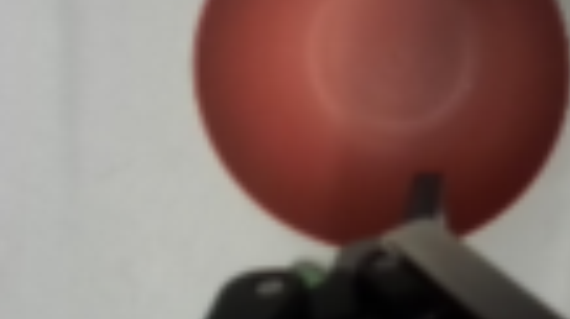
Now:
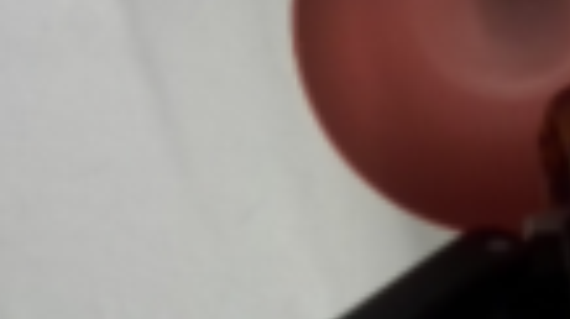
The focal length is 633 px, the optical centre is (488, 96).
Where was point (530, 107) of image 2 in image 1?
[391, 146]
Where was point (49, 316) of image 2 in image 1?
out of view
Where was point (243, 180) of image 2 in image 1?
[118, 143]
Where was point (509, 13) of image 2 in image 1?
[394, 63]
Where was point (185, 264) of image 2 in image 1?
[38, 205]
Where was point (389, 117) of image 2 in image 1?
[265, 122]
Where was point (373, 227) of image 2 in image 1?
[226, 215]
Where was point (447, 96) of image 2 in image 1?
[322, 118]
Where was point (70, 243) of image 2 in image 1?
out of view
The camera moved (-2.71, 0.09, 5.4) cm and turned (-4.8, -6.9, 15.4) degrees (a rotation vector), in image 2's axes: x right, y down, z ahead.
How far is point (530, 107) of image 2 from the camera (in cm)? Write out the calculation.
Match in image 1: (391, 146)
Lens distortion: small
Corrected for the turn = (391, 146) rotated by (4.8, 6.9, -15.4) degrees = (477, 107)
Disparity in x = 477 − 530 = -53 px
Pixels from centre = 477 − 488 = -11 px
Depth = (focal length × move right − pixels from centre × move ahead) ÷ disparity = (633 × (-2.71) − (-11) × 5.4) ÷ (-53) = (-1715.43 − (-59.4)) ÷ (-53) = -1656.03 ÷ (-53) = 31.2 cm
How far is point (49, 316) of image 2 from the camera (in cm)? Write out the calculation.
Match in image 1: out of view, so can't triangulate
Depth by eye ≈ 34.3 cm
